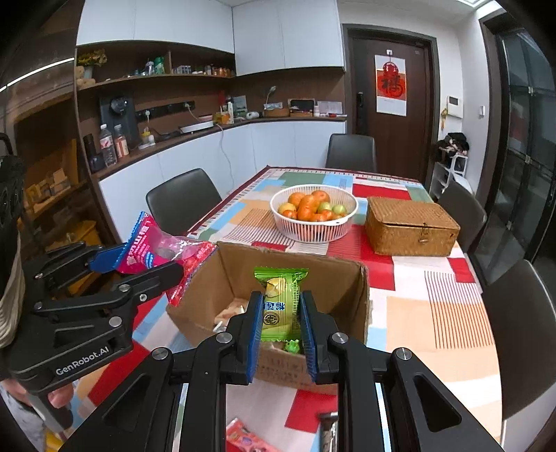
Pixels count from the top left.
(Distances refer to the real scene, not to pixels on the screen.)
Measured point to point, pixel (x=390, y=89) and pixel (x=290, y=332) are 246 cm apart.
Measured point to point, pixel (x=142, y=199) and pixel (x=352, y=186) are 105 cm apart.
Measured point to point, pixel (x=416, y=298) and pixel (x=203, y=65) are 236 cm apart.
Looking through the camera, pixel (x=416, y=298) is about 38 cm away.
